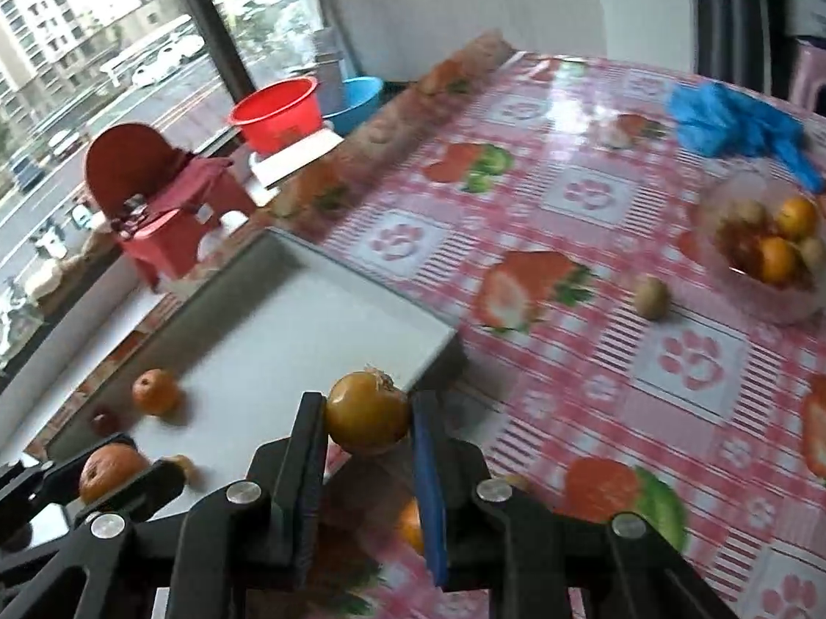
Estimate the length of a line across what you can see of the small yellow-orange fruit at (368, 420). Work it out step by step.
Real size ~ 2.2 cm
Edges: (358, 371), (375, 453)
Size in pixels = sqrt((375 - 358)**2 + (453 - 371)**2) = 84 px
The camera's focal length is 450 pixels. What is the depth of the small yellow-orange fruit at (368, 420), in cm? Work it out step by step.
Distance = focal length * real size / size in pixels = 450 * 2.2 / 84 = 11.8 cm
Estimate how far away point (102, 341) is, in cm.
140.5
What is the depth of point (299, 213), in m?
0.443
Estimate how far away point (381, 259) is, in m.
0.384
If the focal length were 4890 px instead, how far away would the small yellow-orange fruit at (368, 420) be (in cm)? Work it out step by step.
Distance = focal length * real size / size in pixels = 4890 * 2.2 / 84 = 128.1 cm
